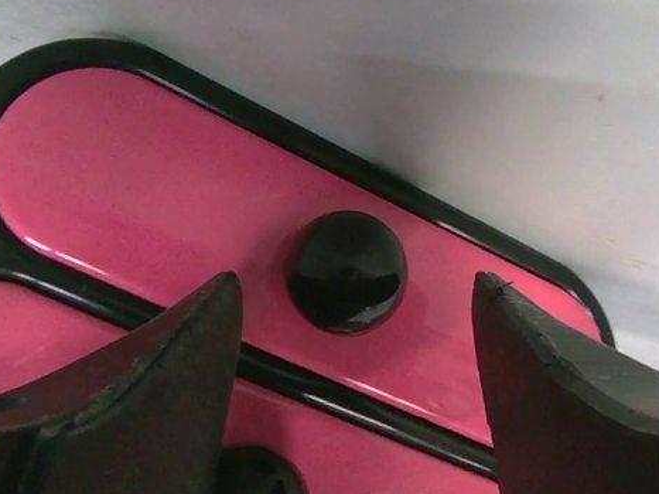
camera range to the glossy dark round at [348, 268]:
0.149 m
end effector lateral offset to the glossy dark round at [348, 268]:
left by 0.002 m
